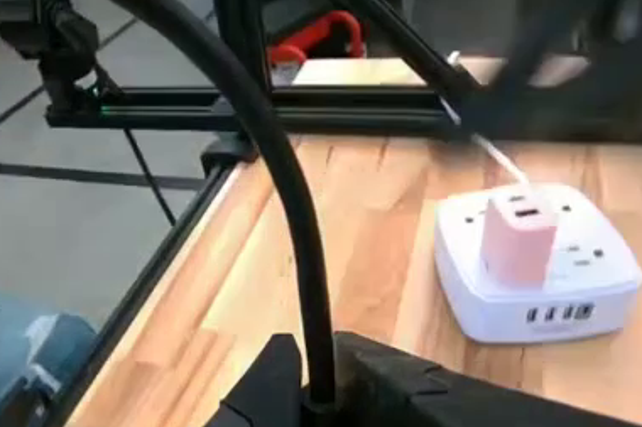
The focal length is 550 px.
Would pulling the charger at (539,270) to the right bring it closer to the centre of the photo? no
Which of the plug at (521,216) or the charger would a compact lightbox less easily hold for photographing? the charger
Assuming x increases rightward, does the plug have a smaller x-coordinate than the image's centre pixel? no
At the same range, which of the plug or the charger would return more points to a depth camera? the charger
